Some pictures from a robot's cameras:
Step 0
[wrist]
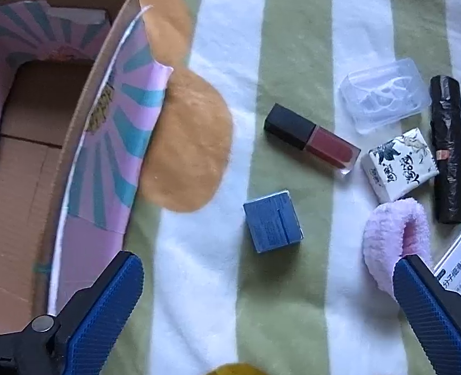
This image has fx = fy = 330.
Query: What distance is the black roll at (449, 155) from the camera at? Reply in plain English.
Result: Approximately 255 millimetres.
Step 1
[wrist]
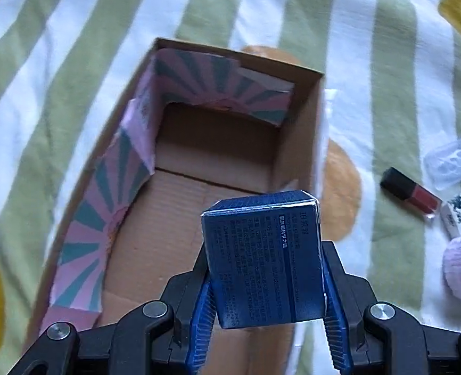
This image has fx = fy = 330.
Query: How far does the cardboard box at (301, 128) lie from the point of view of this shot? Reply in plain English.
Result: About 299 millimetres from the camera.
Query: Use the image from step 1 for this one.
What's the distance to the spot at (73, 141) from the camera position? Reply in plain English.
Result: Close to 364 millimetres.
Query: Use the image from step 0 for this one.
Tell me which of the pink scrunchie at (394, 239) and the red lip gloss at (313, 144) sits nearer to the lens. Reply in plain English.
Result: I'd say the pink scrunchie.
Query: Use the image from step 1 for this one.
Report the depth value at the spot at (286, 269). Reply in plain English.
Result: It's roughly 95 millimetres from the lens.
